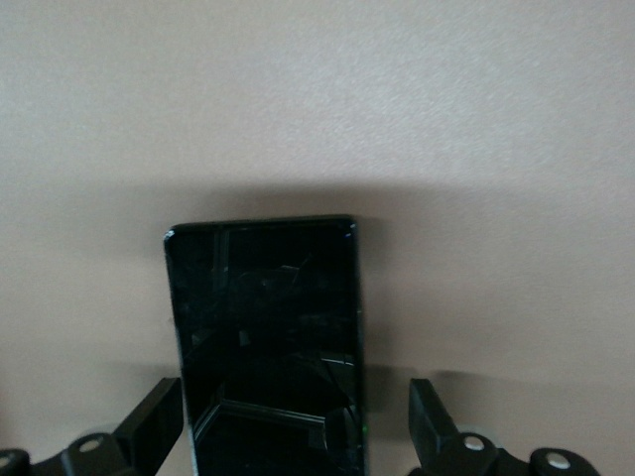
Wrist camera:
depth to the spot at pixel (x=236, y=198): 5.7 inches
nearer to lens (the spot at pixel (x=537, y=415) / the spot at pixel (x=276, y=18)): The spot at pixel (x=276, y=18)
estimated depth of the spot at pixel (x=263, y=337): 5.2 inches
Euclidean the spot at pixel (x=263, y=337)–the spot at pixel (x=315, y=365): 0.8 inches
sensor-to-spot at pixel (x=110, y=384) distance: 6.6 inches
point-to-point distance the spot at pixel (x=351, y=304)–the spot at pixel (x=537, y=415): 3.7 inches
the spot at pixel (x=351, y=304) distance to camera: 5.0 inches
